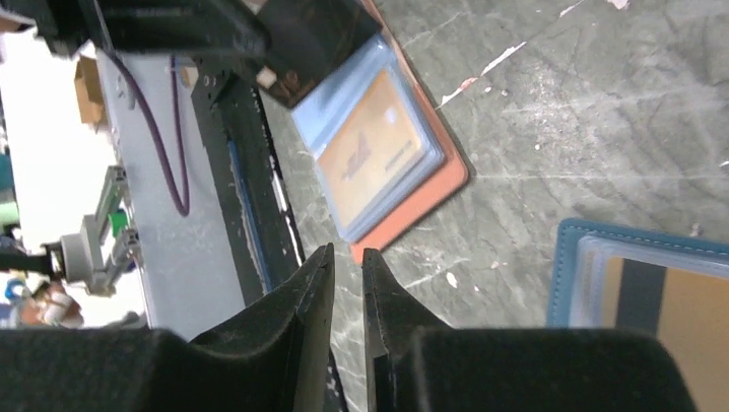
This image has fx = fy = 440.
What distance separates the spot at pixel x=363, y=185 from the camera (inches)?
10.0 inches
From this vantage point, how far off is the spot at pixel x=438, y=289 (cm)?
23.8 centimeters
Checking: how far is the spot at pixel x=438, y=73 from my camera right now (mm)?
222 millimeters
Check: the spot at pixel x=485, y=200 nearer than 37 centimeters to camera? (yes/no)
Yes
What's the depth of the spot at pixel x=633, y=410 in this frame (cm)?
3.0 centimeters
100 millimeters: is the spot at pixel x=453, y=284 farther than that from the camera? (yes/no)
Yes
